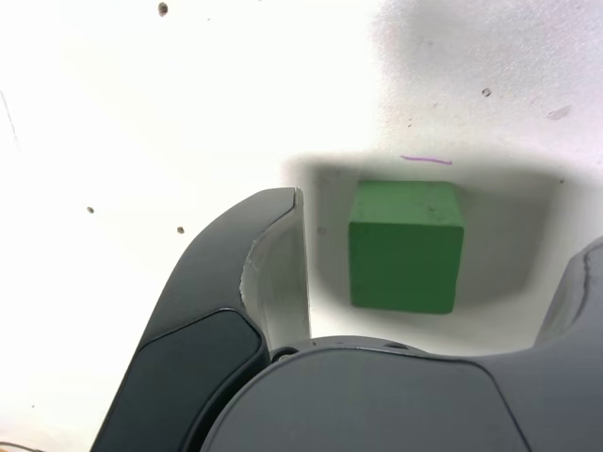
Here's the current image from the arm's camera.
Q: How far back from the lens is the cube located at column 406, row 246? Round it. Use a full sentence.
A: The cube located at column 406, row 246 is at a depth of 5 inches.
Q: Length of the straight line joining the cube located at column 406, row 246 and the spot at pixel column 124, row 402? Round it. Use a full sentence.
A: The direct distance between the cube located at column 406, row 246 and the spot at pixel column 124, row 402 works out to 4 inches.
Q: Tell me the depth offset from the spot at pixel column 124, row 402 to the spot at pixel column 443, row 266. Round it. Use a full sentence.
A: How much farther the spot at pixel column 443, row 266 is than the spot at pixel column 124, row 402 from the camera: 3 inches.
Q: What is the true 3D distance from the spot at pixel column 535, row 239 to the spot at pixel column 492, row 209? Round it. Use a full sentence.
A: As the crow flies, the spot at pixel column 535, row 239 to the spot at pixel column 492, row 209 is 1 inch.
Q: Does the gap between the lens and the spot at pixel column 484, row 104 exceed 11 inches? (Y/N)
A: N.
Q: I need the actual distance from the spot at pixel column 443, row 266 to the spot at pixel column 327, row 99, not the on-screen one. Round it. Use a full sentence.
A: The spot at pixel column 327, row 99 lies at a distance from the spot at pixel column 443, row 266 of about 3 inches.
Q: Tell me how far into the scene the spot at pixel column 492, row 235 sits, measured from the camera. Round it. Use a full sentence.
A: The range from the camera to the spot at pixel column 492, row 235 is 7 inches.
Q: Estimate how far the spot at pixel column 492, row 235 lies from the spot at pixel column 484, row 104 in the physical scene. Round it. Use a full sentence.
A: In the real scene, the spot at pixel column 484, row 104 and the spot at pixel column 492, row 235 are separated by 2 inches, point to point.
